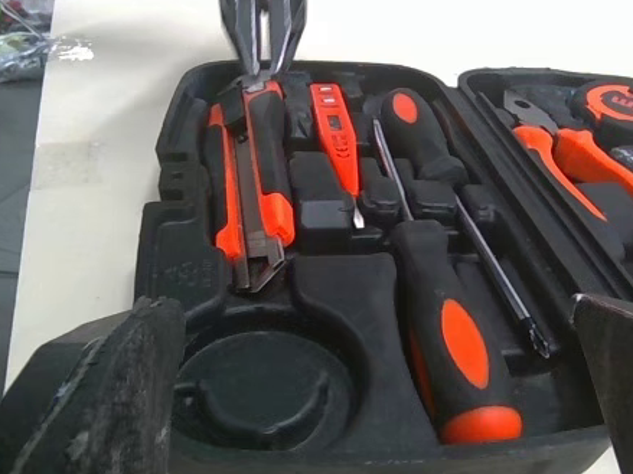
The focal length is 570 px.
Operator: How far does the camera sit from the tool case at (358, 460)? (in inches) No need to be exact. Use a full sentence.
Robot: The tool case at (358, 460) sits 5 in from the camera.
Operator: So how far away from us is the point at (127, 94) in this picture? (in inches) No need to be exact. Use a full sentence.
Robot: Measured from the camera, the point at (127, 94) is 13 in away.
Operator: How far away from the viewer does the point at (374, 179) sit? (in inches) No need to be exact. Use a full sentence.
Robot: The estimated depth of the point at (374, 179) from the camera is 9 in.
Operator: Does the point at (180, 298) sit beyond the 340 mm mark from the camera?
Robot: no
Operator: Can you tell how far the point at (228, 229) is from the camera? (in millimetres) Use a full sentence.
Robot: The range from the camera to the point at (228, 229) is 201 mm.
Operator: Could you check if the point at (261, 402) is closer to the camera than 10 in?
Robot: yes
